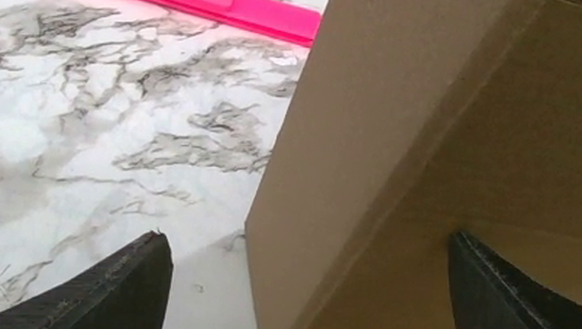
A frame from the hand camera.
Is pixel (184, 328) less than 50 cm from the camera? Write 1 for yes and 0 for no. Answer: 1
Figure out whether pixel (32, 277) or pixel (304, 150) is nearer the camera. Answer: Pixel (304, 150).
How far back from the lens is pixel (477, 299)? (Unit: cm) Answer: Approx. 11.6 cm.
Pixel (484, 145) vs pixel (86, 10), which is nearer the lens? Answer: Pixel (484, 145).
